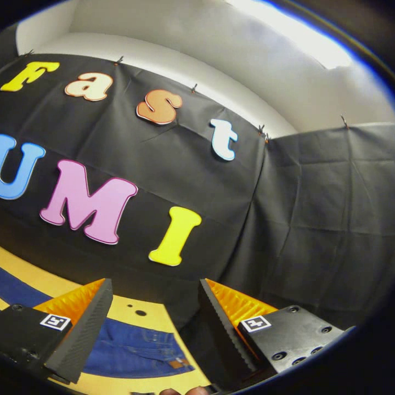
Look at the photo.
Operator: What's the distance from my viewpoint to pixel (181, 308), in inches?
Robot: Approximately 29.7 in.
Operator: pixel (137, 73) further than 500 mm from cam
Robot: yes
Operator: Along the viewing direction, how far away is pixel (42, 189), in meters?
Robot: 0.478 m, roughly.
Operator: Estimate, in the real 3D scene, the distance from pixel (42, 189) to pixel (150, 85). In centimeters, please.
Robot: I get 75.3 cm.
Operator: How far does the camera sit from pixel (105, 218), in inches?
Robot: I'd say 22.7 in.
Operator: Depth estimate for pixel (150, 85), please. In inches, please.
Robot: I'd estimate 27.4 in.
